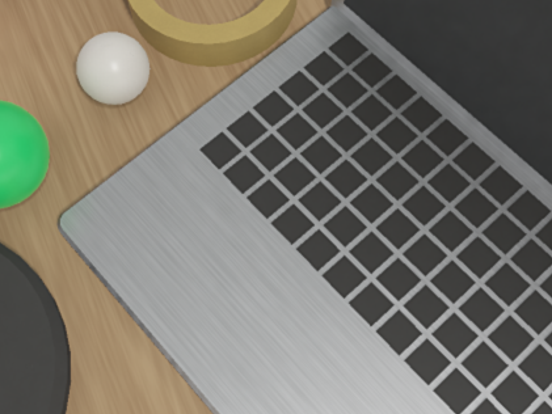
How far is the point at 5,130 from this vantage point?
0.421 m

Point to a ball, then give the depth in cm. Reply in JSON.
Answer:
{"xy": [113, 68], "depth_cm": 45.4}

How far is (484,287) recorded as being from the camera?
17.02 inches

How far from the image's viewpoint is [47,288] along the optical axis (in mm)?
440

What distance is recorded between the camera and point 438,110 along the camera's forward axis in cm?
47.1

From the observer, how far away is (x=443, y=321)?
0.426m
